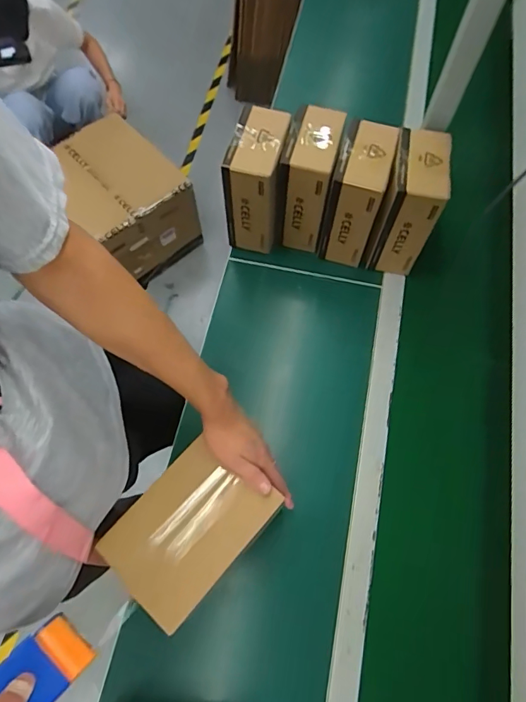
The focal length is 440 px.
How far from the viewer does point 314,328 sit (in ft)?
2.94

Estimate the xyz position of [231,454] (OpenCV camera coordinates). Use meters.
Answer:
(-0.039, 0.129, 0.547)

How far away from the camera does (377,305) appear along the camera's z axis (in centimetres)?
85.3

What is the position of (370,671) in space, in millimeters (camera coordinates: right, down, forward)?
(153, 456, 615)

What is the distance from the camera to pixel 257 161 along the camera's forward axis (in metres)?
0.72

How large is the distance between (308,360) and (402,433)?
0.936ft

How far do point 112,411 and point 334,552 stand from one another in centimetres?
58.7

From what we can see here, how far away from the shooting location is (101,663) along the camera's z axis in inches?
52.95

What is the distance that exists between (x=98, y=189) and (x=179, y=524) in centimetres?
131.9

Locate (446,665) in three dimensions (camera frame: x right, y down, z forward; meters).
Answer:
(0.244, 0.418, 0.575)

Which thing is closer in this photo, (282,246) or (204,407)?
(204,407)

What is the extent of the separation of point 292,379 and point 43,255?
2.051 feet

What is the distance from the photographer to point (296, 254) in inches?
34.44

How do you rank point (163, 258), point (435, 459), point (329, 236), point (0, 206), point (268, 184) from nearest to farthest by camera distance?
point (0, 206) → point (435, 459) → point (268, 184) → point (329, 236) → point (163, 258)

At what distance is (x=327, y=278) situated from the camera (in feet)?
2.85

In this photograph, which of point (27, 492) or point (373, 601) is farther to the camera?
point (373, 601)

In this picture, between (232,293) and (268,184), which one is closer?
(268,184)

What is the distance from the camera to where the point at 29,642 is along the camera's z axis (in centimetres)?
41.9

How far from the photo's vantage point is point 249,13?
216.8cm

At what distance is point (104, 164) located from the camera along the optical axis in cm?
185.1

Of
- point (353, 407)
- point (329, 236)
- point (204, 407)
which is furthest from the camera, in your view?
point (353, 407)

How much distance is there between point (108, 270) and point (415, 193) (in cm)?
49.9

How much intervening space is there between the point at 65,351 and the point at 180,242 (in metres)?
1.23
